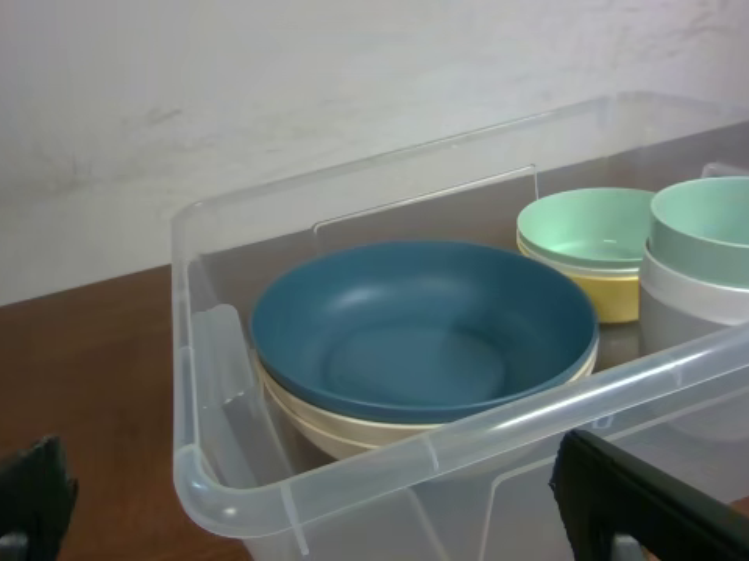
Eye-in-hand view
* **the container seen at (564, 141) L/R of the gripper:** Right.
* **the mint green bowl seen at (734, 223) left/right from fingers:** 214 millimeters to the right.
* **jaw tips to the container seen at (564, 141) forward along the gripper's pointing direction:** 354 millimeters.
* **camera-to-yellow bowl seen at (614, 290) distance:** 333 millimeters.
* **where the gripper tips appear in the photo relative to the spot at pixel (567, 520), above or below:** Above.
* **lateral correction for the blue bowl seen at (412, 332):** Right.
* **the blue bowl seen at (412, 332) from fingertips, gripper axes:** 69 millimeters to the right, then 124 millimeters down, then 246 millimeters forward.
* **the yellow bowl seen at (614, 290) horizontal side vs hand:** Right.
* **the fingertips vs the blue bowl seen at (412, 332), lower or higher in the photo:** Lower.
